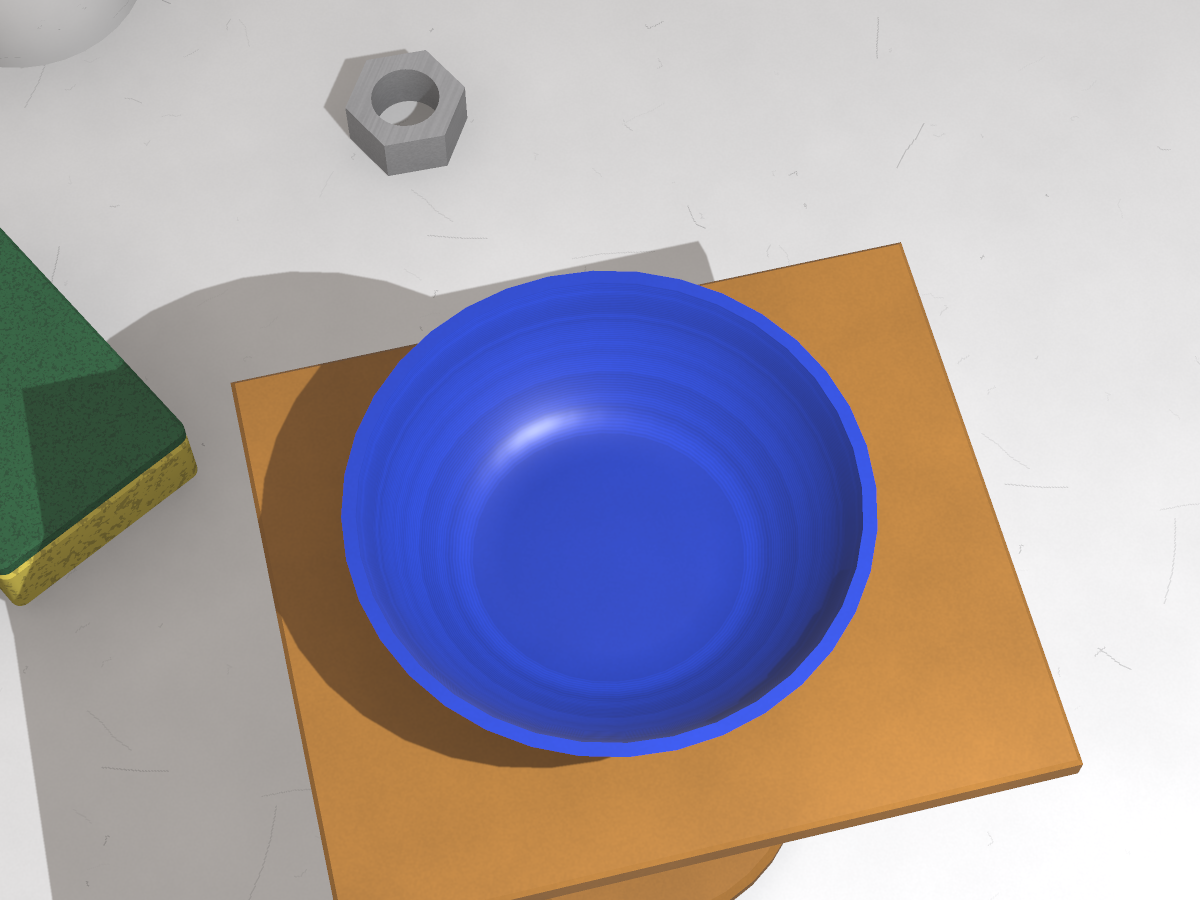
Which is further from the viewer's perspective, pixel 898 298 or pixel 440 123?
pixel 440 123

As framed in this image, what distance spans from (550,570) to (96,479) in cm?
18.6

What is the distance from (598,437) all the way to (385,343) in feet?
0.609

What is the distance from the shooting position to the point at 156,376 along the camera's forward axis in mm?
704

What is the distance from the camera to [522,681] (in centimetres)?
50.7

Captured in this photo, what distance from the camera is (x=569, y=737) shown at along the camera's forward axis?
481mm

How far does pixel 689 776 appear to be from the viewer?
50.6 cm

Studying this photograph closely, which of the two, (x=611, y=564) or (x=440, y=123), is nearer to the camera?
(x=611, y=564)

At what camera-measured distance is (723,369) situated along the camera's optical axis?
0.529m

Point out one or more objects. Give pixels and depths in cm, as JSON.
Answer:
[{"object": "nut", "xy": [402, 86], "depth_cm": 74.0}]

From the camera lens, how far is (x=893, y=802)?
50.4 cm

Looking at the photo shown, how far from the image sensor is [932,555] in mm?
529

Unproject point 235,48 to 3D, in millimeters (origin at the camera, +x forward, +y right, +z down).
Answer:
(756, -115, -127)

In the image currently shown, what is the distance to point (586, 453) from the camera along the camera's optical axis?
0.535 meters

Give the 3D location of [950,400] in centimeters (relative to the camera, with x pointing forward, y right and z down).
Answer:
(54.6, 8.0, -1.1)

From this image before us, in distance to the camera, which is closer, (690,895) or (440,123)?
(690,895)

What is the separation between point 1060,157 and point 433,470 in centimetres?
29.7

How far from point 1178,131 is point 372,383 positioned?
316 millimetres
